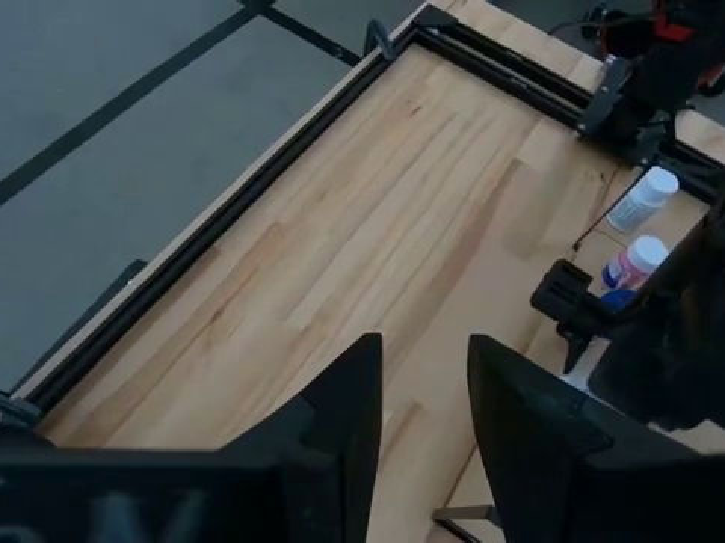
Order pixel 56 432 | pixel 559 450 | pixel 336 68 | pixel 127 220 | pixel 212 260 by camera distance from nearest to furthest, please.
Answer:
pixel 559 450
pixel 56 432
pixel 212 260
pixel 127 220
pixel 336 68

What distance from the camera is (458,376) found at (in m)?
0.57

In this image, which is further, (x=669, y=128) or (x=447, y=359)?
(x=669, y=128)

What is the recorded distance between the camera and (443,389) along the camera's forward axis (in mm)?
557

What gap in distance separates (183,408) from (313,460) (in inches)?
20.27

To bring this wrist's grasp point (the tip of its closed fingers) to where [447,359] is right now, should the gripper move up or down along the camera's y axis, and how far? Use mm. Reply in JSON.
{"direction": "down", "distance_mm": 84}

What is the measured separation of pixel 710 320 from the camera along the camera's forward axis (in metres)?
0.25

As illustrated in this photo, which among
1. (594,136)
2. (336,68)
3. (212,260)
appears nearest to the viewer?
(212,260)

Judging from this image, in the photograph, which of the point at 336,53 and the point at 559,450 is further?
the point at 336,53

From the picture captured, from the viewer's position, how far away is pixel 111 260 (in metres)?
1.53

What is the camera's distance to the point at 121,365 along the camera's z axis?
1.755ft

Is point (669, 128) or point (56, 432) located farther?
point (669, 128)

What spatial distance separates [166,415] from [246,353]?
10.2 centimetres

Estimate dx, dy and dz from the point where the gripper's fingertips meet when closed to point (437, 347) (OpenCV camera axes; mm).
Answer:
(74, 71, 471)

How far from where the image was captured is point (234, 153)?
1773mm

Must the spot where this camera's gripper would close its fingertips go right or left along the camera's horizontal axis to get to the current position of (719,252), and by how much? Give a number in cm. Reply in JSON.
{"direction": "right", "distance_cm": 18.7}

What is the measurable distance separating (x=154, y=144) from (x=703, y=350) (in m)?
1.83

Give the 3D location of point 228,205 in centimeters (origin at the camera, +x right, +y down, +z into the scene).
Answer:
(-16.8, -8.3, 62.7)

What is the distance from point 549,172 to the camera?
0.72 meters

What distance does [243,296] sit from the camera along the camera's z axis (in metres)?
0.59

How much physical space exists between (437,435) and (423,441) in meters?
0.02

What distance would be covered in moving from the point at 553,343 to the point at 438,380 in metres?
0.14

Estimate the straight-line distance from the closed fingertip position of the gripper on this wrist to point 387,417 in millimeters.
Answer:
450

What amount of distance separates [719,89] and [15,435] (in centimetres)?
283.6

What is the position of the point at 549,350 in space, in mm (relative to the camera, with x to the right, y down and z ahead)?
(214, 91, 547)

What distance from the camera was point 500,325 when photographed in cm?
60.0

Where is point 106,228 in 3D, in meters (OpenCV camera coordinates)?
(-0.807, -0.136, 1.583)
